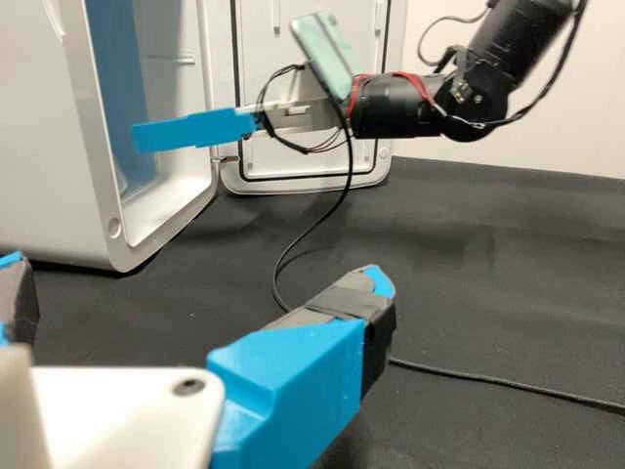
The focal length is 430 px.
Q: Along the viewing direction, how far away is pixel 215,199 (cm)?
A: 62.9cm
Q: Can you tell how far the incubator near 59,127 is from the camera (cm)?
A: 35.0cm
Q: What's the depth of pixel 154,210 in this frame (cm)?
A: 52.4cm
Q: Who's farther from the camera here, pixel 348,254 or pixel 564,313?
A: pixel 348,254
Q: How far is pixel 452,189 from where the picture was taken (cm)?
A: 68.9cm
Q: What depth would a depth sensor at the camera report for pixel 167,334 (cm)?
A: 35.1cm
